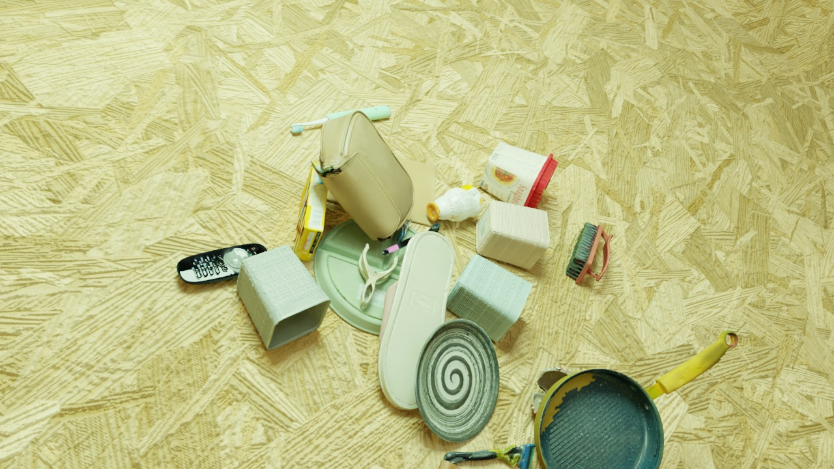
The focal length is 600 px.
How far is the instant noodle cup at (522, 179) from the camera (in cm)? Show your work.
Opposite edges: (485, 167), (548, 182)
True span ≈ 13.0 cm
Apparent span = √((548 - 485)² + (182 - 167)²) = 65 px
Distance from the camera = focal length · true span / apparent span = 600 · 13.0 / 65 = 120.0 cm
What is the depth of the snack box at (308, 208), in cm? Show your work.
Opposite edges: (315, 169), (301, 260)
True span ≈ 14.9 cm
Apparent span = √((315 - 301)² + (260 - 169)²) = 92 px
Distance from the camera = focal length · true span / apparent span = 600 · 14.9 / 92 = 97.2 cm
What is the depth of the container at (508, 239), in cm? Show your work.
Opposite edges: (476, 237), (549, 236)
True span ≈ 13.7 cm
Apparent span = √((549 - 476)² + (237 - 236)²) = 73 px
Distance from the camera = focal length · true span / apparent span = 600 · 13.7 / 73 = 112.6 cm
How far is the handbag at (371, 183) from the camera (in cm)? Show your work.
Opposite edges: (325, 122), (400, 227)
True span ≈ 20.9 cm
Apparent span = √((400 - 325)² + (227 - 122)²) = 129 px
Distance from the camera = focal length · true span / apparent span = 600 · 20.9 / 129 = 97.2 cm
